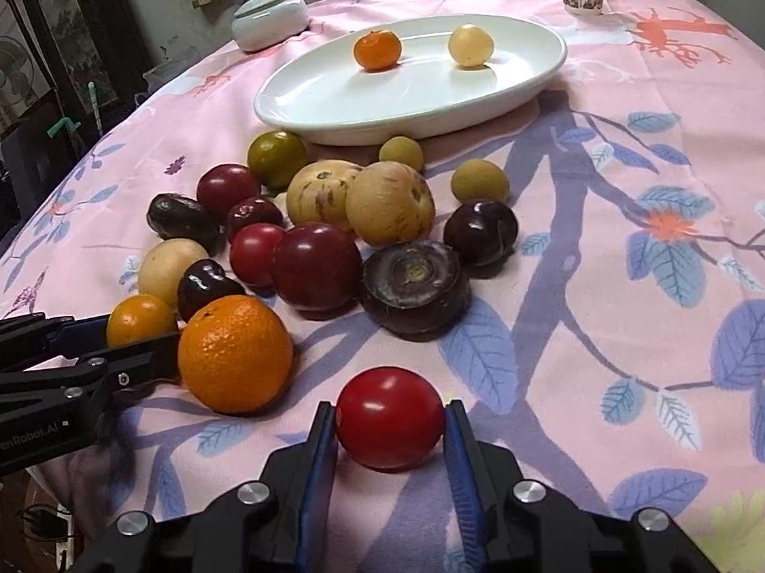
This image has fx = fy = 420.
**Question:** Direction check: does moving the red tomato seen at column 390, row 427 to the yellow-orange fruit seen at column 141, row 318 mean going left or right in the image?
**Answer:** left

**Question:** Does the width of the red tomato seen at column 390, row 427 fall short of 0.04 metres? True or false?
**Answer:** true

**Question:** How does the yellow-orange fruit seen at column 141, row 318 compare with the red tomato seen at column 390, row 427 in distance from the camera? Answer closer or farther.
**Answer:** farther

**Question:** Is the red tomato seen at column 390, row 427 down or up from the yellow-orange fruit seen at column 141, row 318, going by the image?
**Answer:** down

